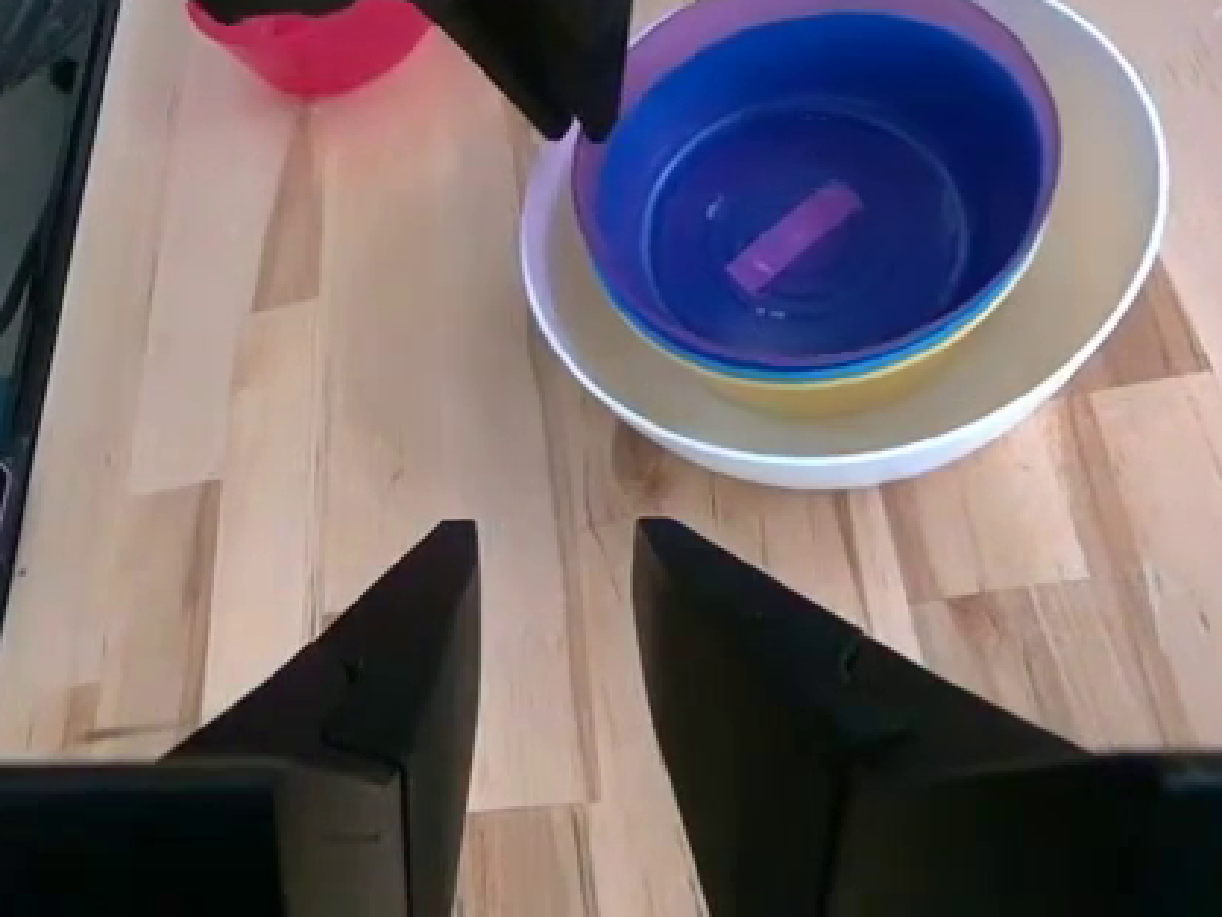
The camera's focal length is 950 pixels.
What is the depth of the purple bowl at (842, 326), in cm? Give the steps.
True size ≈ 11.9 cm
Edge pixels: (575, 171), (1056, 171)
Size in the image = 1056 − 575 = 481 px
Depth = focal length × true size / size in the image = 950 × 11.9 / 481 = 23.5 cm
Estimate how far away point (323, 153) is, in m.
0.41
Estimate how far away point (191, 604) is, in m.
0.34
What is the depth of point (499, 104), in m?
0.39
